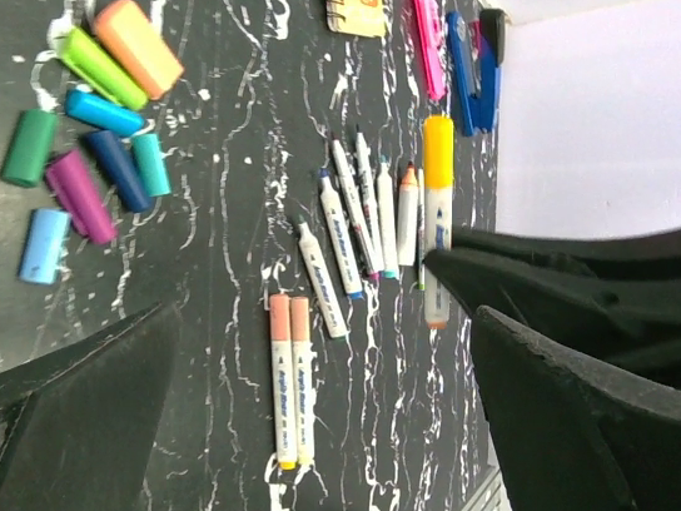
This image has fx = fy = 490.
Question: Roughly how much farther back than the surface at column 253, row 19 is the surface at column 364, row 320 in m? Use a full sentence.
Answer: From the camera, the surface at column 364, row 320 is more distant than the surface at column 253, row 19 by 0.134 m.

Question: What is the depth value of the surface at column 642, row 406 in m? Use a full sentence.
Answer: The distance between the lens and the surface at column 642, row 406 is 0.074 m.

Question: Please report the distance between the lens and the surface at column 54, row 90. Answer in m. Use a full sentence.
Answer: The surface at column 54, row 90 sits 0.205 m from the camera.

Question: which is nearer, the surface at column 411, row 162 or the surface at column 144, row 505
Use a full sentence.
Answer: The nearer to the camera, of the surface at column 411, row 162 and the surface at column 144, row 505, is the surface at column 144, row 505.

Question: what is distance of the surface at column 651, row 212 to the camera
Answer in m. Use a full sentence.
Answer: The depth at the surface at column 651, row 212 is 0.705 m.

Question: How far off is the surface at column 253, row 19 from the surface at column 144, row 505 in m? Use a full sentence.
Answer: The segment joining the surface at column 144, row 505 and the surface at column 253, row 19 has a length of 0.288 m.

